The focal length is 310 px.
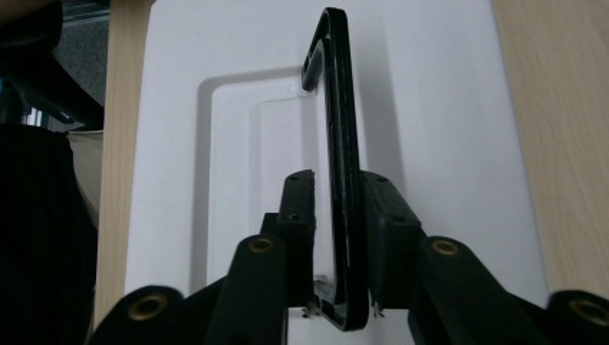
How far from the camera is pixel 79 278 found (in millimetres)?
368

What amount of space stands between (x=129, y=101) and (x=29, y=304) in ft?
0.79

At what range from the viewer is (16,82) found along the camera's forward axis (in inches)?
17.72

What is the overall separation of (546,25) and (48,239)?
0.56 metres

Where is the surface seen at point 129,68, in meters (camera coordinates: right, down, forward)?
(-0.190, -0.115, 0.340)

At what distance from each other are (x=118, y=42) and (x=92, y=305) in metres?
0.32

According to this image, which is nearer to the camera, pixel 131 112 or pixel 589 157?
pixel 589 157

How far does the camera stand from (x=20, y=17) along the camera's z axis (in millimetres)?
358

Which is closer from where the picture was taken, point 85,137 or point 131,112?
point 131,112

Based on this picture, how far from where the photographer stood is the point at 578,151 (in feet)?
0.84

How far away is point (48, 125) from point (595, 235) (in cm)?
152.5

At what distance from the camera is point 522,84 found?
27.4 centimetres

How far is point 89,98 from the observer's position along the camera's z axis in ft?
1.79

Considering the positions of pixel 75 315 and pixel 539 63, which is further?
pixel 75 315

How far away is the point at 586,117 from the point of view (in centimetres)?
26.1

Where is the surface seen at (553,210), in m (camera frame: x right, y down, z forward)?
(0.203, 0.030, 0.251)

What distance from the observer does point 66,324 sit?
0.35 metres
